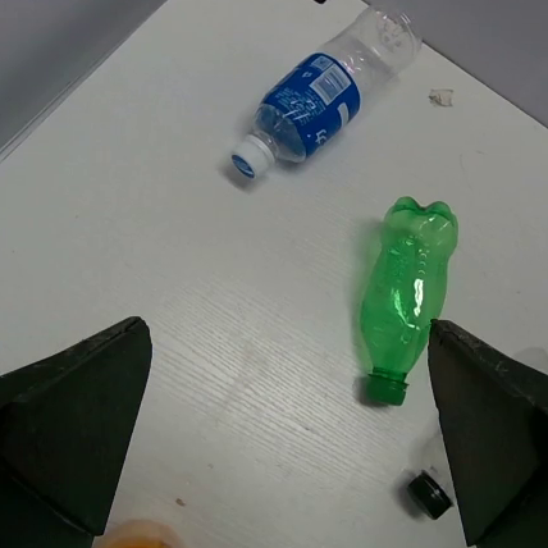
- If I tell the robot to shift its gripper rightward in the camera frame, will that help it reach the green bottle at pixel (405, 297)?
- yes
- With pixel x increasing to the right, is the image centre's x minus the green bottle at pixel (405, 297)'s x-coordinate positive or negative?
- negative
